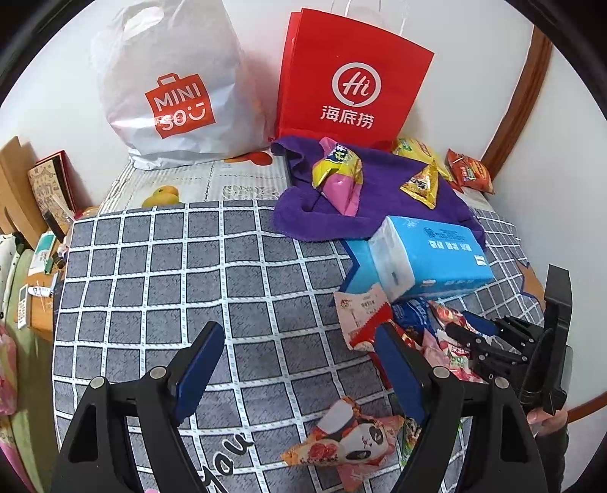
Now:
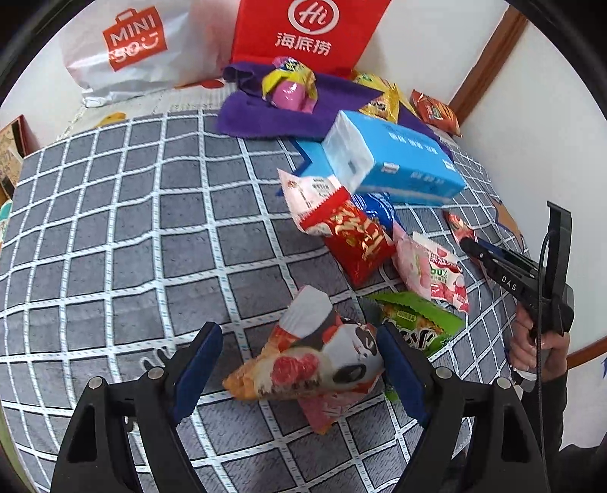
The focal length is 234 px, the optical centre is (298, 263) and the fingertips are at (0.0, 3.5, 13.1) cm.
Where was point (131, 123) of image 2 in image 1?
[188, 211]
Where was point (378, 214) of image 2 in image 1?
[413, 322]
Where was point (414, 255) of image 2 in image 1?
[437, 363]
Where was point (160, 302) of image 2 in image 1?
[237, 400]
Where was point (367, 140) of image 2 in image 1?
[409, 255]
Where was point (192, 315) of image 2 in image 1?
[264, 412]
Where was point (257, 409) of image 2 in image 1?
[307, 473]
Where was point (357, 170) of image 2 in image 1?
[399, 284]
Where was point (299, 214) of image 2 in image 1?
[349, 333]
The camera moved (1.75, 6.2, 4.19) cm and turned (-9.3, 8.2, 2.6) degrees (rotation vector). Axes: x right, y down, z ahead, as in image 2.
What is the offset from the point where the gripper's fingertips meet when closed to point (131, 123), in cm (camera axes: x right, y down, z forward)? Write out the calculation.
Match in image 1: (188, 211)
Lens distortion: too large to triangulate
Depth by eye ≈ 17.4 cm
Right of the camera ≈ -18.6 cm
Down from the camera ≈ -15.6 cm
Offset = (right, down, depth) - fingertips = (-18.6, -15.6, 17.4) - (0.0, 3.5, 13.1) = (-18.6, -19.1, 4.3) cm
Between the fingers? no
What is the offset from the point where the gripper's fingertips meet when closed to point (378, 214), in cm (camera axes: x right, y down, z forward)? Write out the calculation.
Match in image 1: (413, 322)
Lens distortion: too large to triangulate
Depth by eye ≈ 19.6 cm
Right of the camera ≈ 7.0 cm
Down from the camera ≈ -4.3 cm
Offset = (right, down, depth) - fingertips = (7.0, -4.3, 19.6) - (0.0, 3.5, 13.1) = (7.0, -7.8, 6.5) cm
Between the fingers? no
